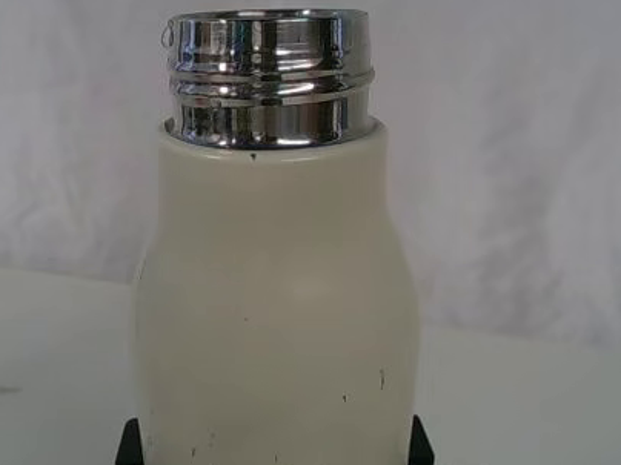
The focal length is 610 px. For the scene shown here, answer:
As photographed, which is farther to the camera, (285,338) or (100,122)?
(100,122)

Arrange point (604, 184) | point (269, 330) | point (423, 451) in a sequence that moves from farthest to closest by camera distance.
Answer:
1. point (604, 184)
2. point (423, 451)
3. point (269, 330)

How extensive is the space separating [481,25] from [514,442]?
299 millimetres

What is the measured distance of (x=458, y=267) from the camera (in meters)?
0.536

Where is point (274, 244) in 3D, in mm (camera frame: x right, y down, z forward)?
(-7, 2, 118)

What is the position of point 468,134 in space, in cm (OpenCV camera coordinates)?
(12.4, -7.8, 49.7)

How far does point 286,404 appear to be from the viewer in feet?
0.410

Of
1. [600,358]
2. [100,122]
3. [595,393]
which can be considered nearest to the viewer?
[595,393]

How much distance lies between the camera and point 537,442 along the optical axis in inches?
14.53

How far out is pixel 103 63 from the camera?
0.514 m

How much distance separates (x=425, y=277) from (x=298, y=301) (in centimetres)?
43.5

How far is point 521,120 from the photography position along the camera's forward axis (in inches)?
19.24

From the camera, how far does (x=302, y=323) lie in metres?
0.121

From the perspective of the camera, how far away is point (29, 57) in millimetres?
524

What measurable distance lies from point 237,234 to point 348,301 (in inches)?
1.06

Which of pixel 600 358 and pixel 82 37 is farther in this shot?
pixel 82 37

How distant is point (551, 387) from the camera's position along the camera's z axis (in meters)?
0.423

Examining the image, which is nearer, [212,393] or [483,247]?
[212,393]

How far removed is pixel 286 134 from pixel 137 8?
1.434ft

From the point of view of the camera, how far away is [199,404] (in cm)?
12.8

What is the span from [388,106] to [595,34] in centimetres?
15.6

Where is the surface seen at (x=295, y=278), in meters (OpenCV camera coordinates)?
(-0.003, 0.009, 0.120)

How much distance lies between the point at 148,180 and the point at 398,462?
0.444 metres
